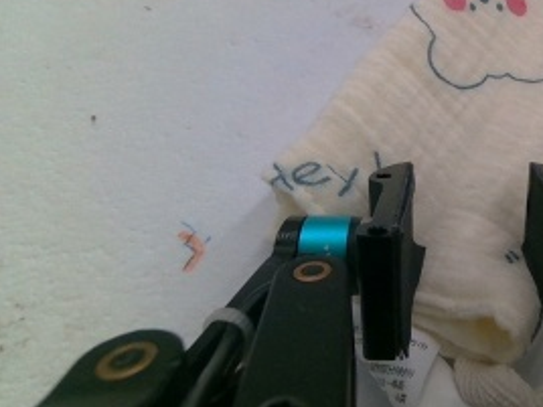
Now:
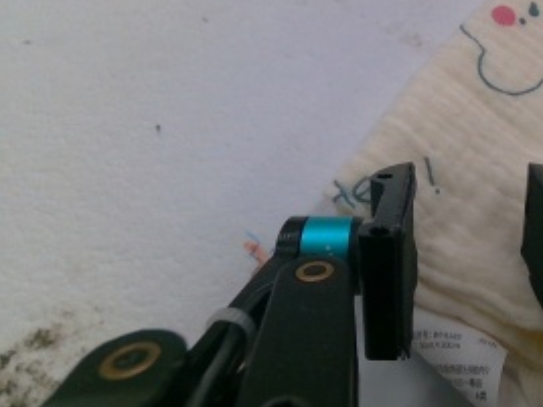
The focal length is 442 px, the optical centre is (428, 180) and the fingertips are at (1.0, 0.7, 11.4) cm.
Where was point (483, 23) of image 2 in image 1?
[434, 6]
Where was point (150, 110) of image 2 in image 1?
[86, 101]
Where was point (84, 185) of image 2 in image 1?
[11, 178]
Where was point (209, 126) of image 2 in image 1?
[148, 115]
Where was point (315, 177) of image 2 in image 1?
[256, 163]
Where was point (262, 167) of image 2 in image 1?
[201, 154]
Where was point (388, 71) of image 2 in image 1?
[336, 55]
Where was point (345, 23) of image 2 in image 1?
[294, 8]
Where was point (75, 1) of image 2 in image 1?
out of view
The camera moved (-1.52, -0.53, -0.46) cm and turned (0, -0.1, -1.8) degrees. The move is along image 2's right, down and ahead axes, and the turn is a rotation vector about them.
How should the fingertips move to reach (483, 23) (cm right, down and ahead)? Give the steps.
In image 1: (434, 6)
Lens distortion: small
With the camera's turn undone = (434, 6) rotated by (0, 0.1, 1.8) degrees = (440, 6)
Shift in x = 440 - 483 = -43 px
Pixels from centre = 440 - 428 = 12 px
Depth = (focal length · move right - pixels from centre · move ahead) / shift = (442 · (-1.52) - 12 · (-0.46)) / (-43) = (-671.84 - (-5.52)) / (-43) = -666.32 / (-43) = 15.5 cm
Right of the camera = (x - centre x) · depth / focal length = (483 - 428) · 15.5 / 442 = 1.9 cm
Down from the camera = (y - centre y) · depth / focal length = (23 - 180) · 15.5 / 442 = -5.5 cm
From the fingertips = (right, down, depth) - fingertips = (1.9, -5.5, 15.5) - (1.0, 0.7, 11.4) = (0.9, -6.2, 4.1) cm
Between the fingers? no
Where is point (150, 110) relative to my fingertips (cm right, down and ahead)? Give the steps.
In image 1: (86, 101)
Lens distortion: small
With the camera's turn undone = (86, 101) rotated by (0, 0.1, 1.8) degrees = (90, 90)
Shift in x = 90 - 150 = -60 px
Pixels from centre = 90 - 428 = -338 px
Depth = (focal length · move right - pixels from centre · move ahead) / shift = (442 · (-1.52) - (-338) · (-0.46)) / (-60) = (-671.84 - 155.48) / (-60) = -827.32 / (-60) = 13.8 cm
Right of the camera = (x - centre x) · depth / focal length = (150 - 428) · 13.8 / 442 = -8.7 cm
Down from the camera = (y - centre y) · depth / focal length = (110 - 180) · 13.8 / 442 = -2.2 cm
From the fingertips = (right, down, depth) - fingertips = (-8.7, -2.2, 13.8) - (1.0, 0.7, 11.4) = (-9.7, -2.9, 2.4) cm
Between the fingers? no
